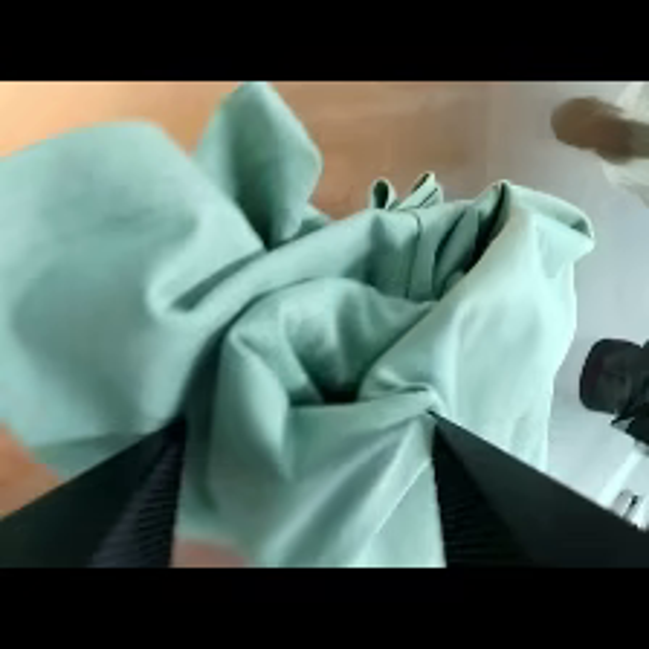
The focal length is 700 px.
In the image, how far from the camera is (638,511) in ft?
2.67

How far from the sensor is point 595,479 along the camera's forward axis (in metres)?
0.68

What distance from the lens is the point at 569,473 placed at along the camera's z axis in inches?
24.47
